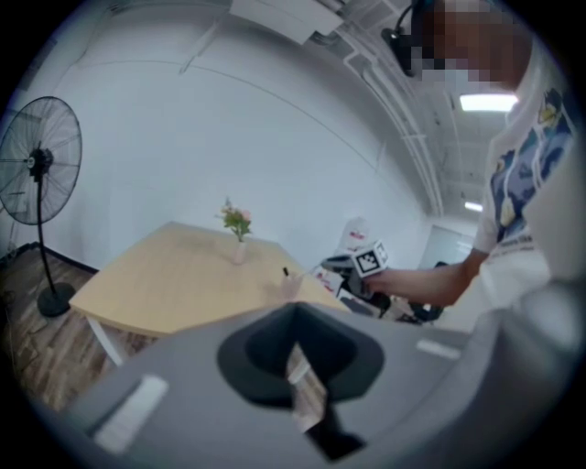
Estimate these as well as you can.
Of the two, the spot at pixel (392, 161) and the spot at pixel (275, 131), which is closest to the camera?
the spot at pixel (275, 131)
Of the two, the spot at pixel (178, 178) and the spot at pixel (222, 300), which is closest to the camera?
the spot at pixel (222, 300)
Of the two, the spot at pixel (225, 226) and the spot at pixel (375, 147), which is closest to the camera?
the spot at pixel (225, 226)
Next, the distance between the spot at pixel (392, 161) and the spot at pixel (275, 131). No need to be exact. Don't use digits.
two hundred eleven centimetres
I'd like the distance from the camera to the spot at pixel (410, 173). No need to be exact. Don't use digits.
two hundred thirty-seven centimetres
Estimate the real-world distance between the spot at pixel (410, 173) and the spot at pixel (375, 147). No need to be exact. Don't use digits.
one hundred fifty centimetres
